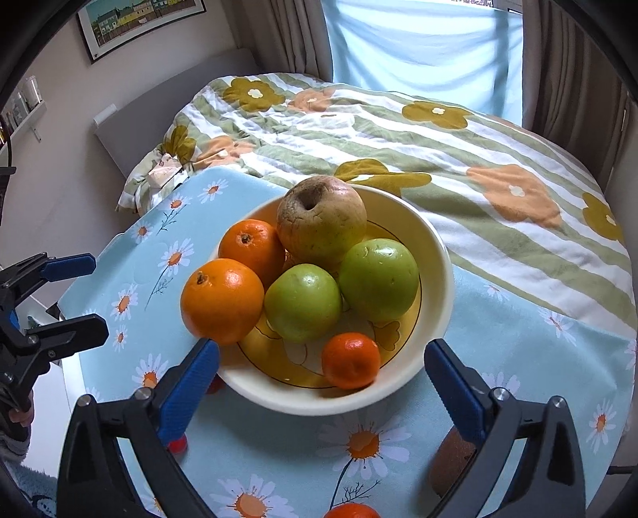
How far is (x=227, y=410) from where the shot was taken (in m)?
0.163

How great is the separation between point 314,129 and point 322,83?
59.6 centimetres

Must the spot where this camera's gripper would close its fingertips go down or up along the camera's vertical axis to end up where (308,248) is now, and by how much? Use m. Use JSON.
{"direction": "up", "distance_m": 0.053}

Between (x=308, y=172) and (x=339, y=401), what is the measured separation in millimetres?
623

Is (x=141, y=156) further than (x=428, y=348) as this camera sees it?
Yes

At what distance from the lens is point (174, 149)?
0.861 metres

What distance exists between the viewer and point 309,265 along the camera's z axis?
0.527 feet

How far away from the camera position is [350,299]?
15.5 centimetres

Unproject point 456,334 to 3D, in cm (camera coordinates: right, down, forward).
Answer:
(10.5, 4.8, 16.3)

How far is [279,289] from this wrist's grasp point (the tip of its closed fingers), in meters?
0.042

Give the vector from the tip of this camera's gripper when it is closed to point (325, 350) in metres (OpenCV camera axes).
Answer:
(0.003, 0.010, 0.012)

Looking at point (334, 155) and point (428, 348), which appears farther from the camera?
point (334, 155)

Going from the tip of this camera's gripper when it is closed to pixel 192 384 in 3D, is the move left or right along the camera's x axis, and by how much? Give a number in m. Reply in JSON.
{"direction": "left", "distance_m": 0.052}

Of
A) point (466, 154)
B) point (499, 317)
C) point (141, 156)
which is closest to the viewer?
point (499, 317)

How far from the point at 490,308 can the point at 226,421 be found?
9.15 inches

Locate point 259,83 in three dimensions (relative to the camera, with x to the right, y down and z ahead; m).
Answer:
(-0.320, -1.002, 0.979)

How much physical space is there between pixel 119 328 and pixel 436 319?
0.345 meters

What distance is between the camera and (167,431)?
5.7 cm

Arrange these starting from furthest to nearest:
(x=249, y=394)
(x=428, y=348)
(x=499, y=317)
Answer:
1. (x=499, y=317)
2. (x=249, y=394)
3. (x=428, y=348)

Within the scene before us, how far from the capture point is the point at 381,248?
0.492ft

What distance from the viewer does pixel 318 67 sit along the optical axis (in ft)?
3.647

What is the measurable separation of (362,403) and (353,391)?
0.017 metres

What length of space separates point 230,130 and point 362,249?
102.9 cm

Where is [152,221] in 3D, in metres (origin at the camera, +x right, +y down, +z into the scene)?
(-0.272, -0.083, 0.326)

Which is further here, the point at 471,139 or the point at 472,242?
the point at 471,139

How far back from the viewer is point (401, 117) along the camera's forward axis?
2.356 ft

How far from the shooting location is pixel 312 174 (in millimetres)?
639
